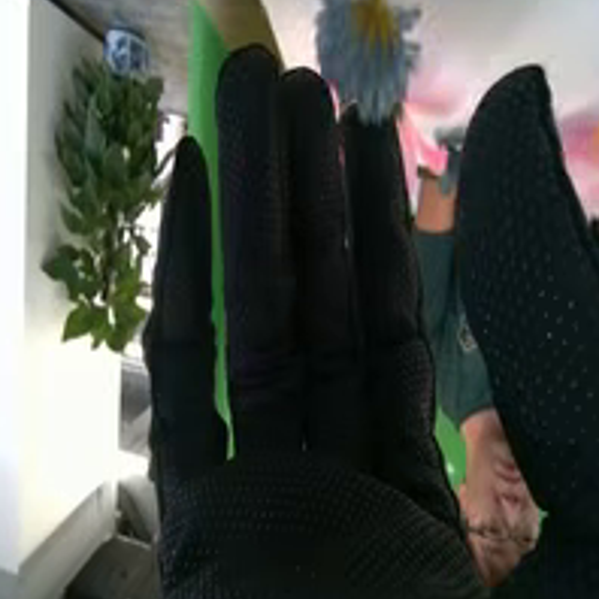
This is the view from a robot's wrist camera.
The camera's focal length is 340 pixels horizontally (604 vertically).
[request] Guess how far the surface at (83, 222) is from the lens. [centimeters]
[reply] Estimated at 227.5 cm.
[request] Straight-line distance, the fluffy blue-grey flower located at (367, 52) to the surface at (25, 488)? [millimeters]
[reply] That's roughly 2903 mm.
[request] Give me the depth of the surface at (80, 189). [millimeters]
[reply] Depth: 2246 mm.
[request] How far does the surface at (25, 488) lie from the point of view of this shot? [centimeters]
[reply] Approximately 223.9 cm.
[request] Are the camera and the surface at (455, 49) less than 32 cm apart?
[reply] yes
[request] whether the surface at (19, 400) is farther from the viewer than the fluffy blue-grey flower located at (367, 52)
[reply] yes
